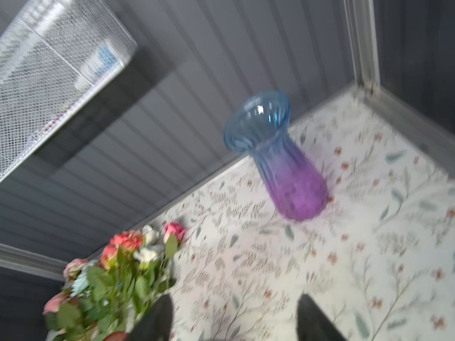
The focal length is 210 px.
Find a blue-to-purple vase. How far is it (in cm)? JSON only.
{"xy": [302, 196], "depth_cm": 36.4}
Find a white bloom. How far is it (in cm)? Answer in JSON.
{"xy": [150, 233], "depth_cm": 60.0}
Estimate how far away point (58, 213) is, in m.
0.67
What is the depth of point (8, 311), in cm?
68.1
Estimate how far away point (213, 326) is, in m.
0.41
